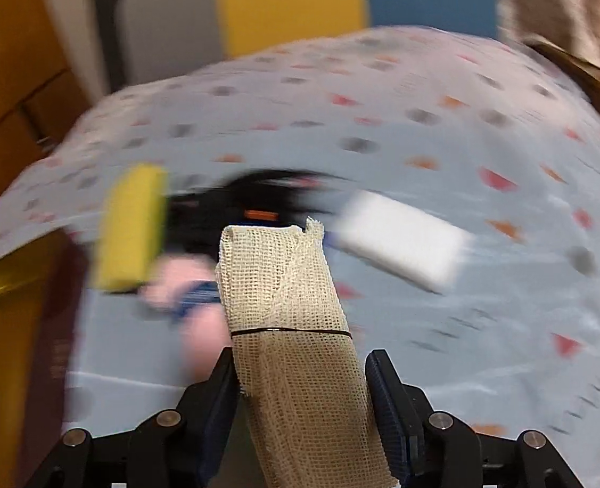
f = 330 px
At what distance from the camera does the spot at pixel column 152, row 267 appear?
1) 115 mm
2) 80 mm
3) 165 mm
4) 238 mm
4
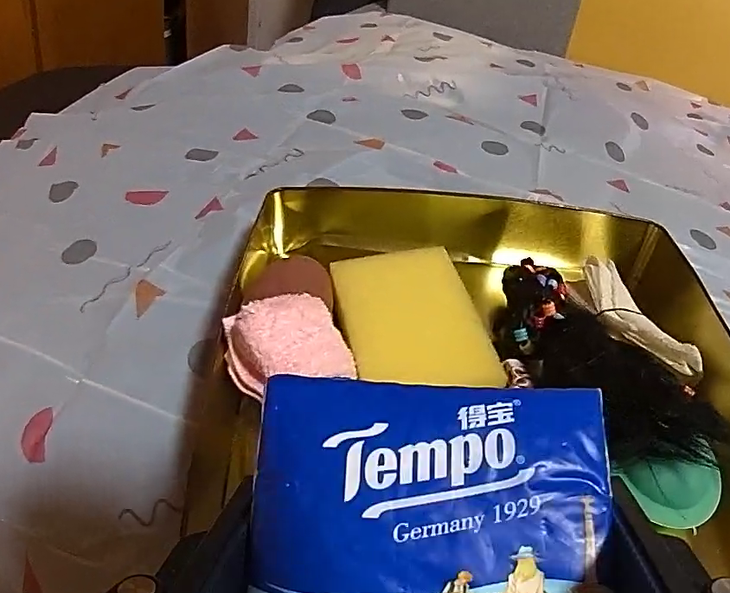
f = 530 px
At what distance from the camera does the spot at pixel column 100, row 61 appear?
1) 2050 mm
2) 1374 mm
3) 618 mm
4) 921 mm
4
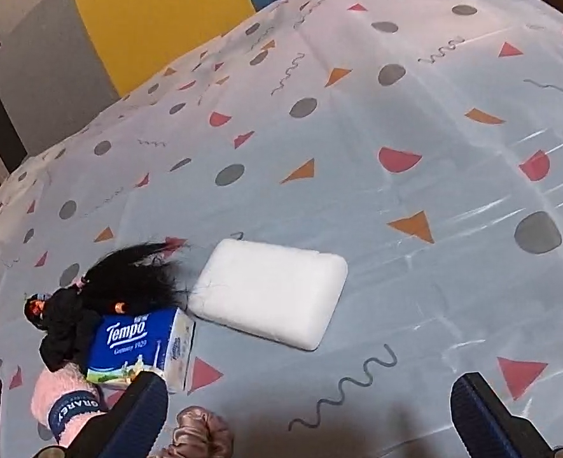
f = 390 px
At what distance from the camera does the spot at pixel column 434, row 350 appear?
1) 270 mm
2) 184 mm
2
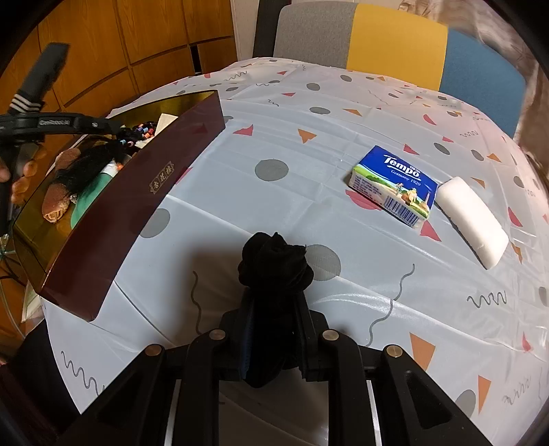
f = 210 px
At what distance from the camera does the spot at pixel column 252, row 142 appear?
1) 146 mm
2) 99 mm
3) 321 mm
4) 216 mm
4
